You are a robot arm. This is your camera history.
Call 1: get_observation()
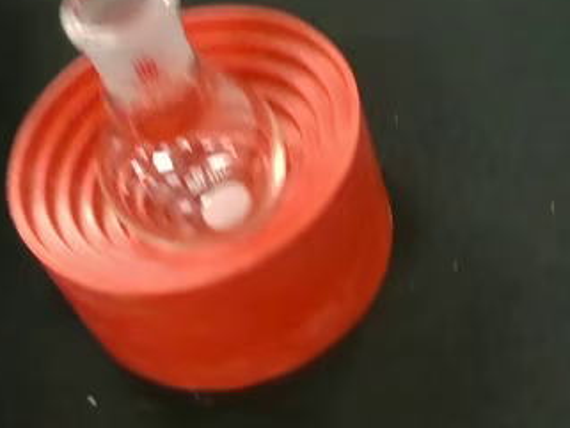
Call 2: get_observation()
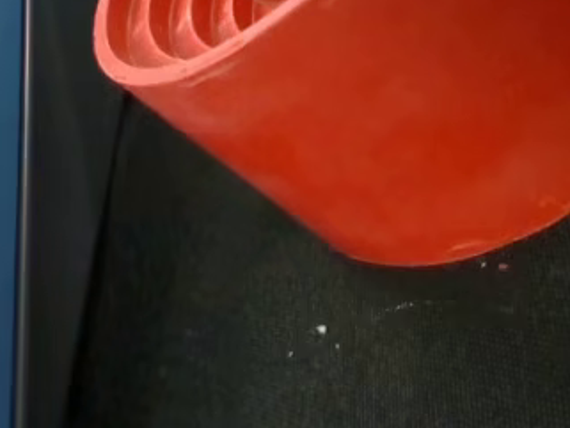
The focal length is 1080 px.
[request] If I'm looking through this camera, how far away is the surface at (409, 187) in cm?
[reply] Depth: 14.6 centimetres.
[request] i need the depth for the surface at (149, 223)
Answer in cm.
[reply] 22.9 centimetres, roughly.
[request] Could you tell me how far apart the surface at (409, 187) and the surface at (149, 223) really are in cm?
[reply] Straight line: 9.5 centimetres.
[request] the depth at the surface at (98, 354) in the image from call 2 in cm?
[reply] Around 21.4 centimetres.
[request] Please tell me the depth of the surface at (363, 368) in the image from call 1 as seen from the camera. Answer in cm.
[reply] 27.7 centimetres, roughly.
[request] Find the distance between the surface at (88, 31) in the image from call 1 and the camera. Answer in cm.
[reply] 23.6 centimetres, roughly.
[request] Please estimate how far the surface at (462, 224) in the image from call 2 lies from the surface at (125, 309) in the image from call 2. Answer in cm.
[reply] approx 8.8 centimetres
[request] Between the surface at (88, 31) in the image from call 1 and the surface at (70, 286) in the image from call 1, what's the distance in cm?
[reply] ~6.3 centimetres
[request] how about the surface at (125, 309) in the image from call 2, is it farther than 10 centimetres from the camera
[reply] yep
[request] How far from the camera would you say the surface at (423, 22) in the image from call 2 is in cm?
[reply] Estimated at 12.7 centimetres.
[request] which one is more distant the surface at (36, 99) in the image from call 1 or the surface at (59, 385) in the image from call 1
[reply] I'd go with the surface at (36, 99) in the image from call 1.
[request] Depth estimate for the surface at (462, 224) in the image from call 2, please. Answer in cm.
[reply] Maybe 15.1 centimetres.
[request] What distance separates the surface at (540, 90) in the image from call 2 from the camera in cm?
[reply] I'd estimate 13.5 centimetres.
